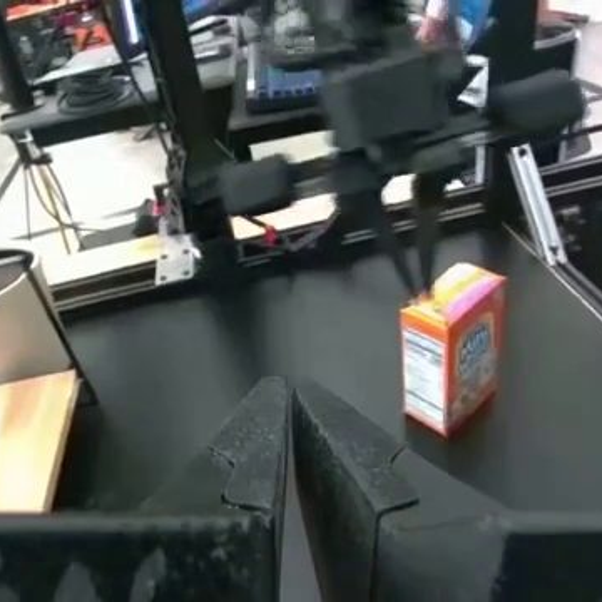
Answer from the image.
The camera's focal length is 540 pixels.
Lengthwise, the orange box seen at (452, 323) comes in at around 5.3 in.
